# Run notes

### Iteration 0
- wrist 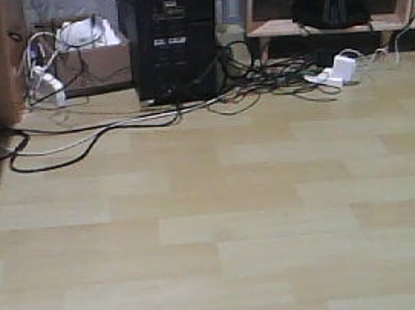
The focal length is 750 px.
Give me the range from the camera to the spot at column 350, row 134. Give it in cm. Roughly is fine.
219

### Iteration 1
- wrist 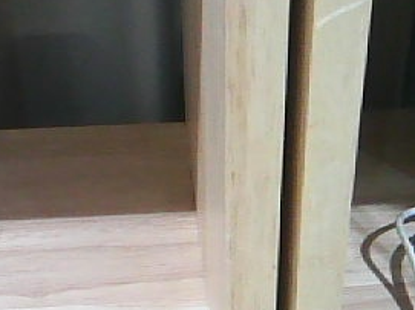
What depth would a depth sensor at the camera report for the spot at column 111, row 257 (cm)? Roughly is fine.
39
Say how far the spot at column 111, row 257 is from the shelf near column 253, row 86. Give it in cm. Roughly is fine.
20
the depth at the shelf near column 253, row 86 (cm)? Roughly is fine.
21
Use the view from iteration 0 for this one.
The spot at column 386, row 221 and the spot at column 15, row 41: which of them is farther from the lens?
spot at column 15, row 41
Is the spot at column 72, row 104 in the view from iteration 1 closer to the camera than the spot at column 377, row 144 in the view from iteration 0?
Yep.
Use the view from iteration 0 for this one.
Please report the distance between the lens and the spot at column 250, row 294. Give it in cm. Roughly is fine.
155
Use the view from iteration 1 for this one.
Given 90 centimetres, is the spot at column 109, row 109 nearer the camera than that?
Yep.
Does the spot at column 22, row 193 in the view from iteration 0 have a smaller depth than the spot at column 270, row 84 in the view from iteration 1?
Nope.
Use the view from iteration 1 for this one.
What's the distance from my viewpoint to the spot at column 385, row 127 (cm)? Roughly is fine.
54
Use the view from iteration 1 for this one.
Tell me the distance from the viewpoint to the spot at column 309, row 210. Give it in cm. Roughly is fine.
24
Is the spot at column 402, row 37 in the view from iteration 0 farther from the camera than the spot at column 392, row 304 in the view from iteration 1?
Yep.
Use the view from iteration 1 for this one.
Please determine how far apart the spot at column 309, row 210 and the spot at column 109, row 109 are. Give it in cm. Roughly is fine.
41
